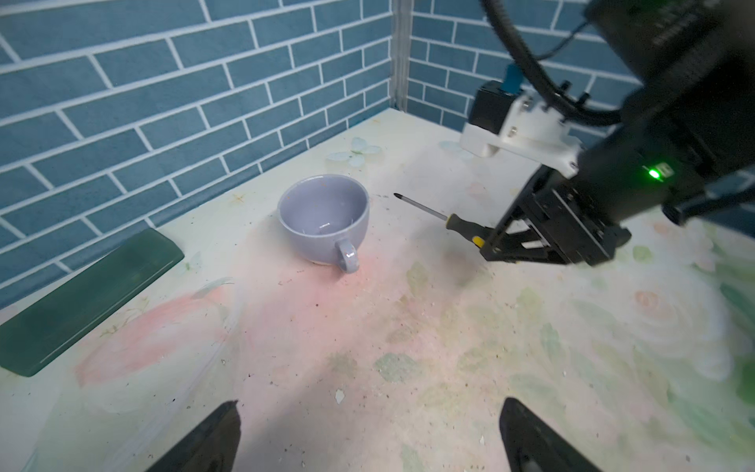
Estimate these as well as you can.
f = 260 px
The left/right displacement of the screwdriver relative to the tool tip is 115 mm right.
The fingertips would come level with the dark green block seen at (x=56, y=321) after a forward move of 188 mm.
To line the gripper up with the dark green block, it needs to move 367 mm left.
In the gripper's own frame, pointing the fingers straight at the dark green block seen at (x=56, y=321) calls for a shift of 367 mm left and 118 mm down.
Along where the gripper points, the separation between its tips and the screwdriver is 192 mm.
